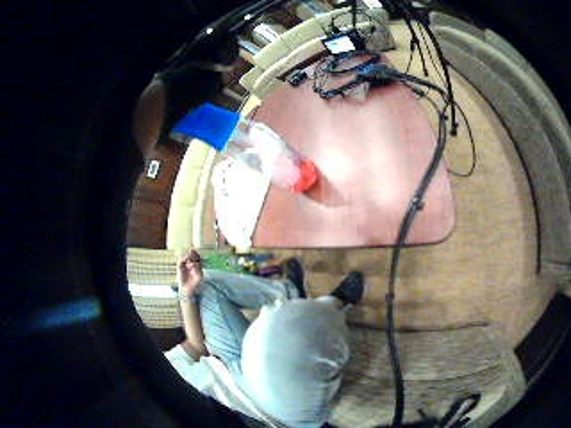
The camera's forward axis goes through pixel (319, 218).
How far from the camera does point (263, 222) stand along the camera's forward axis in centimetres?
31.1

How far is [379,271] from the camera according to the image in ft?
2.223

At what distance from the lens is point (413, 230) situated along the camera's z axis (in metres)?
0.147

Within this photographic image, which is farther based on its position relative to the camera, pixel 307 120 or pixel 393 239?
pixel 307 120

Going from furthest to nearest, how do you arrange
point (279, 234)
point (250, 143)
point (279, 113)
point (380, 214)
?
point (279, 113) > point (279, 234) > point (380, 214) > point (250, 143)

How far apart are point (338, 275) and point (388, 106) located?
0.858m

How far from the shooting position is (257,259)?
1027 millimetres

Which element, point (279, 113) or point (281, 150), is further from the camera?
point (279, 113)

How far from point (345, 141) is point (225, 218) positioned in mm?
361

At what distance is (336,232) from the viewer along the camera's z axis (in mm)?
204

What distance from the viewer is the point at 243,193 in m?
0.331

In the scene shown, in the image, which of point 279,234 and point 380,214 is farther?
point 279,234

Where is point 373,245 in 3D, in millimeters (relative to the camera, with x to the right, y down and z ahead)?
(72, 35, 170)

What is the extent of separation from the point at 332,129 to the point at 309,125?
75 mm

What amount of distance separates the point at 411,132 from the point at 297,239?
10.26 inches

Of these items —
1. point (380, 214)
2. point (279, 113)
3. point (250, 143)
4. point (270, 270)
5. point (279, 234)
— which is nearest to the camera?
point (250, 143)

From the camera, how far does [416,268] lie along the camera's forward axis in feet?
1.936

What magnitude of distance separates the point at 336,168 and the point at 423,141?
0.474 ft

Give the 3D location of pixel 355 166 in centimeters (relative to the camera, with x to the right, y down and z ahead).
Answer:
(5.7, -8.2, 19.9)

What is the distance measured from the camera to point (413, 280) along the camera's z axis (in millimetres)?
588

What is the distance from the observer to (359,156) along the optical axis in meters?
0.198

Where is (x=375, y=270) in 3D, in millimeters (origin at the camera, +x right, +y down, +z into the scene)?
(313, 286, 691)

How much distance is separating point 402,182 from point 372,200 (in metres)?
0.048
